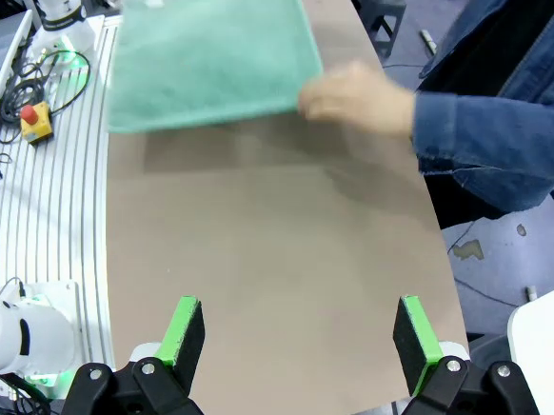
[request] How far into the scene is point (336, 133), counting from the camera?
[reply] Roughly 65.9 centimeters.
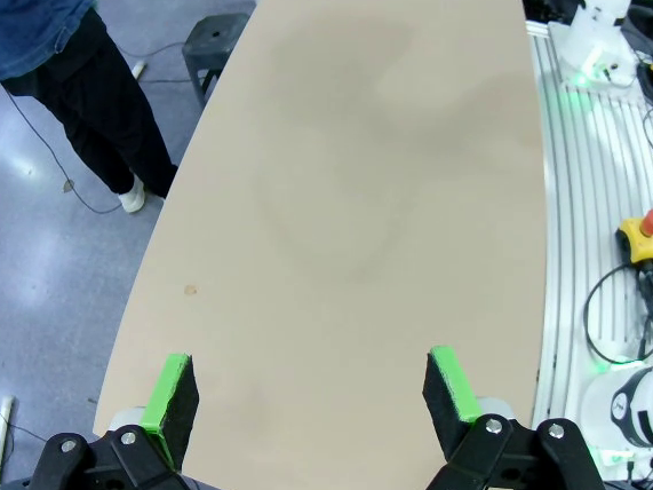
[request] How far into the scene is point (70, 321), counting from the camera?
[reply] Roughly 157.4 centimeters.
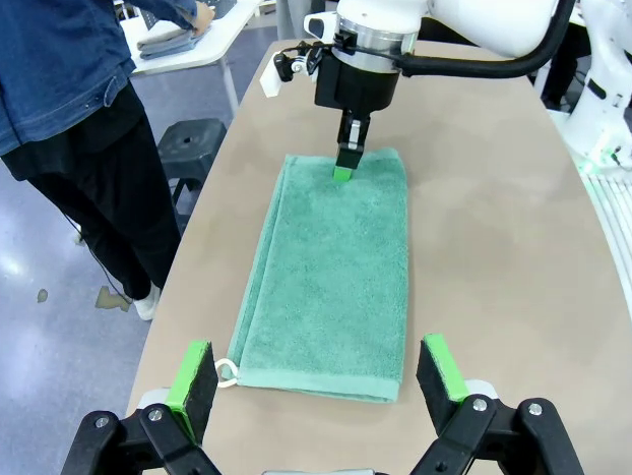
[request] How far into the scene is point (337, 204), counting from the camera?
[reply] Roughly 48.1 centimeters.
